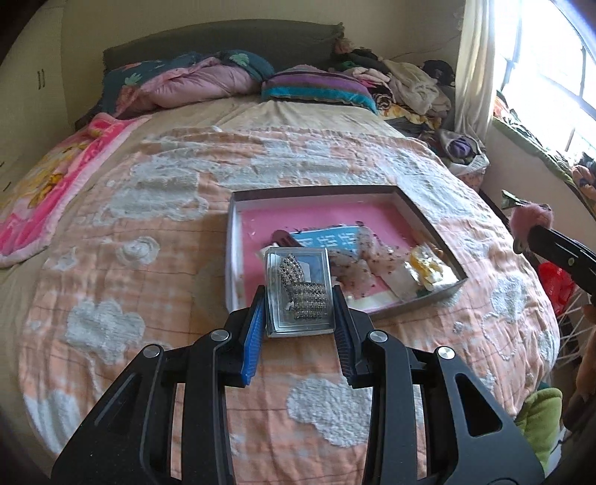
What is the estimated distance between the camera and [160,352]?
63 millimetres

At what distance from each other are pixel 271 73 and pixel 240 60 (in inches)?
7.59

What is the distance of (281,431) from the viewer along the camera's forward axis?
15.7 cm

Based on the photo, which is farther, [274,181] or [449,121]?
[449,121]

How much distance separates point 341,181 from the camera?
1.517 feet

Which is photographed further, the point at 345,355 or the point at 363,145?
the point at 363,145

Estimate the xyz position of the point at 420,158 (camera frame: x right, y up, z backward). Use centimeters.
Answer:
(39.5, 25.3, -63.0)

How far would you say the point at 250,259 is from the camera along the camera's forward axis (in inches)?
11.76

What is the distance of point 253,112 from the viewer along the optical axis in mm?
824

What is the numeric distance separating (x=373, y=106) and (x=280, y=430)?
4.533ft

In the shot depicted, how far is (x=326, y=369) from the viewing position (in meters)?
0.21

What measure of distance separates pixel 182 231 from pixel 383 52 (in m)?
2.35

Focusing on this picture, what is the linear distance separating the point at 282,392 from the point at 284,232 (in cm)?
21.0

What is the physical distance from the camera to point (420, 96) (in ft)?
4.17

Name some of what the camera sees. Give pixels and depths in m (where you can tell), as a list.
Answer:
- clear plastic case (298, 294)
- speckled clear bag (369, 253)
- blue card (328, 239): 0.331 m
- shallow grey box (348, 214): 0.379 m

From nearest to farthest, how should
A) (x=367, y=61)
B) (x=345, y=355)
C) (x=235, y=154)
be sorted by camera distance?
(x=345, y=355)
(x=235, y=154)
(x=367, y=61)

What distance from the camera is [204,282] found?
0.26m

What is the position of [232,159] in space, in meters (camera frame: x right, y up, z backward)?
(-0.146, 0.177, -0.486)
